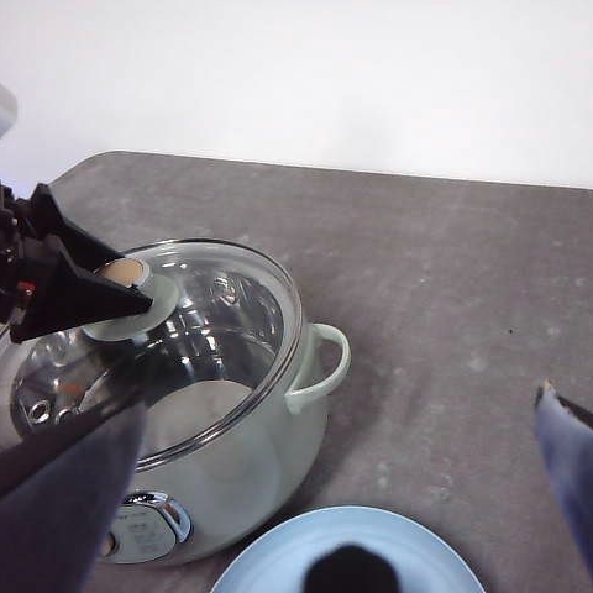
The end effector points straight at the plate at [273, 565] after shifting 49 millimeters left and 255 millimeters down.
The fingertips would draw level with the plate after a forward move of 190 millimeters.
